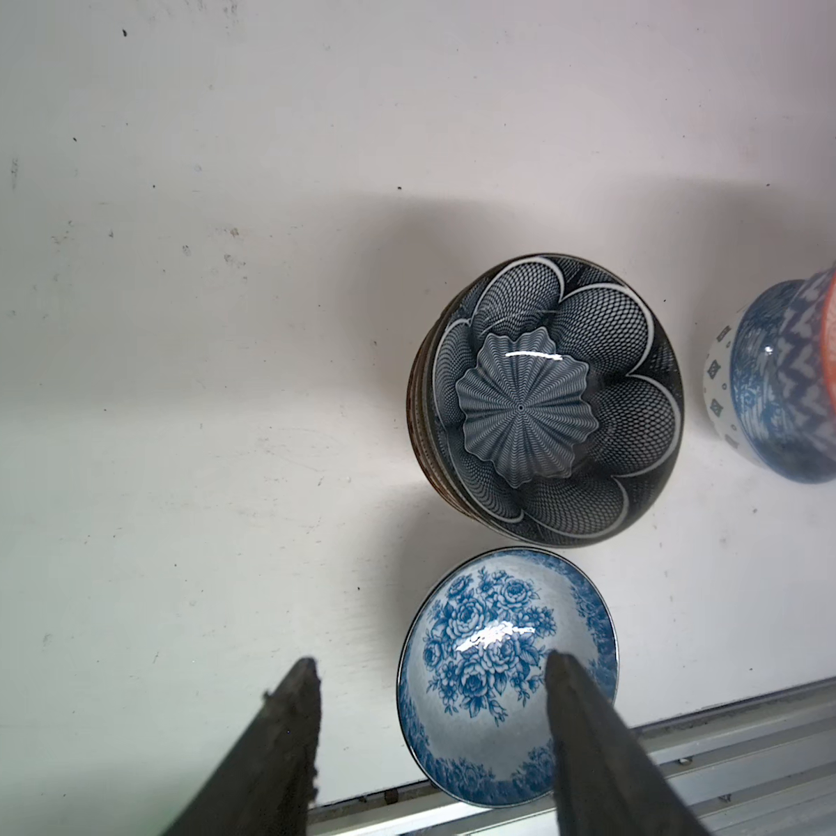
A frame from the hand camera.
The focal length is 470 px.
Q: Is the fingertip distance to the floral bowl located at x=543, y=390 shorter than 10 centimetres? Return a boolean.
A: False
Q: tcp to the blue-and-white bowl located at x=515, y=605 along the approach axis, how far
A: 14.0 centimetres.
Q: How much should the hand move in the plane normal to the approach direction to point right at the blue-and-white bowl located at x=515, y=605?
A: 4.5 centimetres right, then 13.6 centimetres down.
